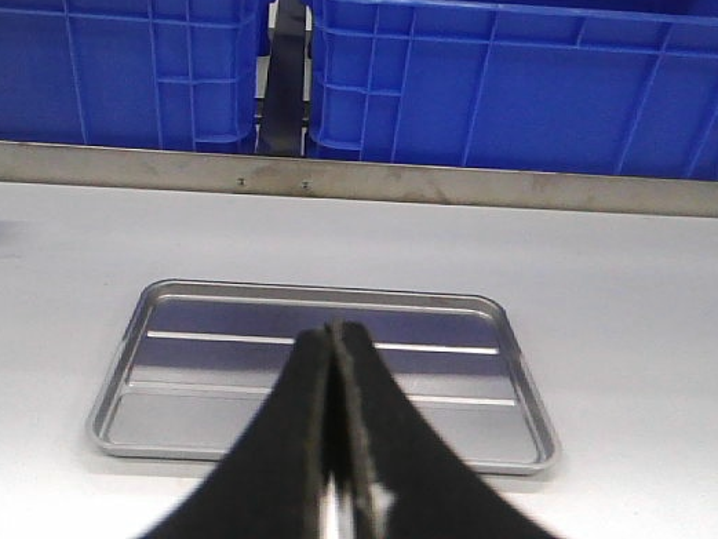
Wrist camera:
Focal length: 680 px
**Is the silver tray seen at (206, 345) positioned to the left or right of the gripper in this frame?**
Left

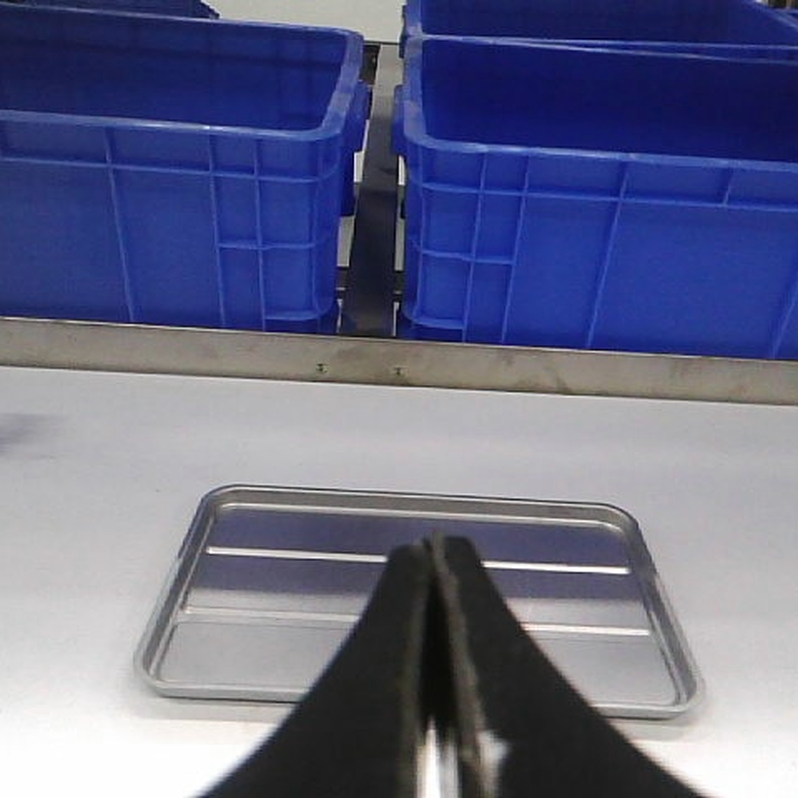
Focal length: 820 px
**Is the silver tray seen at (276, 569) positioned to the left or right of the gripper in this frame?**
Left

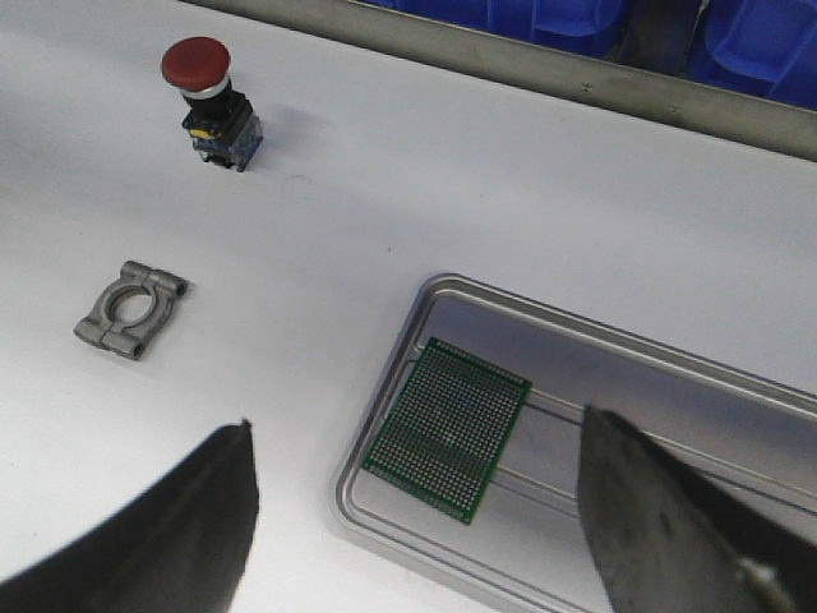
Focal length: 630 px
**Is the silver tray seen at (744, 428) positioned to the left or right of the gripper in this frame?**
Right

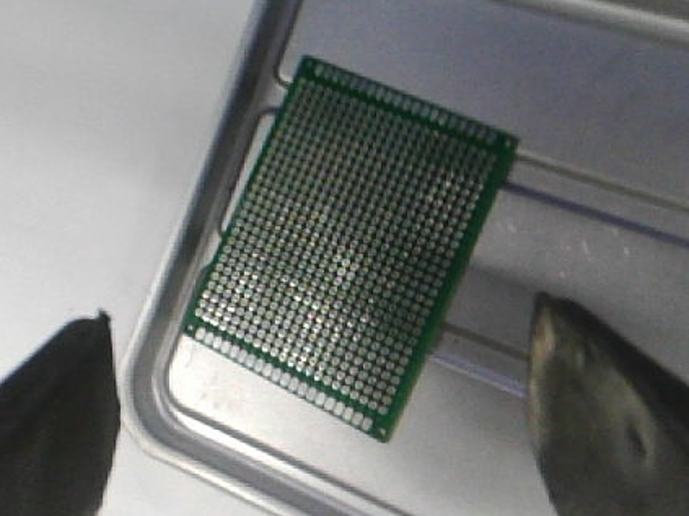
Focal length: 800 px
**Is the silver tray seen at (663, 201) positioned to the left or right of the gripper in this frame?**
Right

